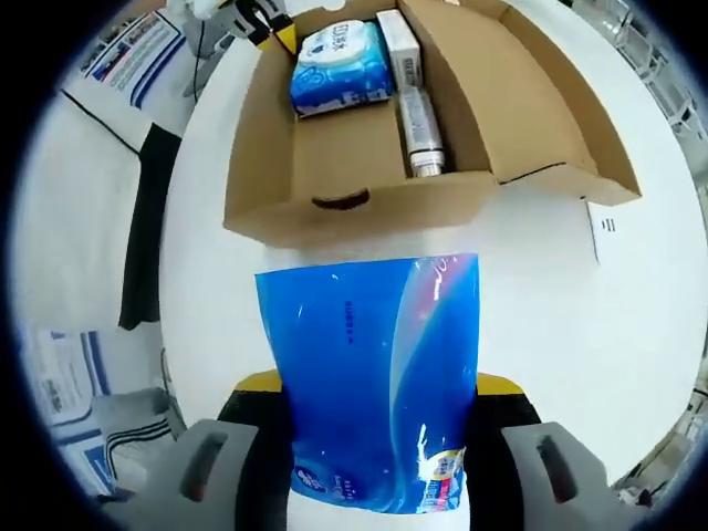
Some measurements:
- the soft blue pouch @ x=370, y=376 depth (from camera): 0.074m
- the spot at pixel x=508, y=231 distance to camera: 0.175m
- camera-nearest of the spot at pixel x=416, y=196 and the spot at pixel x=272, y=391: the spot at pixel x=272, y=391
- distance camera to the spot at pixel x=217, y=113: 0.253m
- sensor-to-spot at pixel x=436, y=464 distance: 0.068m
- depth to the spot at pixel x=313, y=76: 0.159m
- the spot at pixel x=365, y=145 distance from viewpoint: 0.196m
